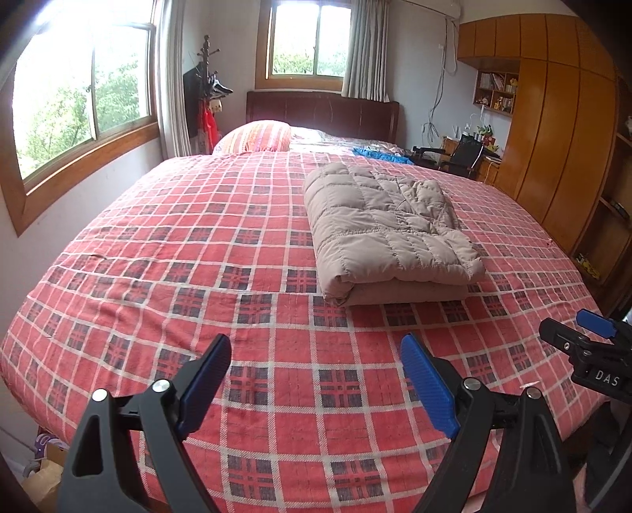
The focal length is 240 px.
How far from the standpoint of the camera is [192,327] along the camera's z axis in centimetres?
27.4

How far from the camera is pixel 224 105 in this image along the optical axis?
2334 millimetres

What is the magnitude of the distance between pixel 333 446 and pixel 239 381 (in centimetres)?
11.7

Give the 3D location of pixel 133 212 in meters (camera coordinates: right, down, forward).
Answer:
(-0.440, -0.139, 0.460)

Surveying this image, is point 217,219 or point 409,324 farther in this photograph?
point 217,219

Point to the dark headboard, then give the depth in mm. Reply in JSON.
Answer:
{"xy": [324, 115], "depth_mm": 2415}

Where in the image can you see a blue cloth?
(379, 155)

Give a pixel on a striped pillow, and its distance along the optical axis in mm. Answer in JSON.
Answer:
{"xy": [253, 136], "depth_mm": 1418}

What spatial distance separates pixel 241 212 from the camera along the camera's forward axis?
1.553 feet

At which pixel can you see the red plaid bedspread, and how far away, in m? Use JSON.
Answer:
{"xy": [198, 253], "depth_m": 0.372}

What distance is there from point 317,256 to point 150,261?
0.284 meters

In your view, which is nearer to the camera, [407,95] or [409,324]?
[409,324]

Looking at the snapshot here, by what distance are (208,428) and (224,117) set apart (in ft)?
10.455

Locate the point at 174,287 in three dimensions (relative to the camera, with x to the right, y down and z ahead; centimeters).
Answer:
(-20.5, 2.5, 31.4)

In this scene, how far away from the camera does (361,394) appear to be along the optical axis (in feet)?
0.752

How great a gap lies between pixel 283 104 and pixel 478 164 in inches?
88.73

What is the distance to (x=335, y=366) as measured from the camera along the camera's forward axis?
0.253 m

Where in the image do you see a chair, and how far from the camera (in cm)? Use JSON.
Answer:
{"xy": [462, 156], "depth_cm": 206.1}

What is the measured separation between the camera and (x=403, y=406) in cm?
21.7

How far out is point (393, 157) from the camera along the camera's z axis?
1.829 metres

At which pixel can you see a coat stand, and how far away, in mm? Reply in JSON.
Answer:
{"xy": [205, 95], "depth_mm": 1722}

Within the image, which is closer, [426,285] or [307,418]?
[307,418]

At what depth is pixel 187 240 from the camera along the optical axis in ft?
1.293
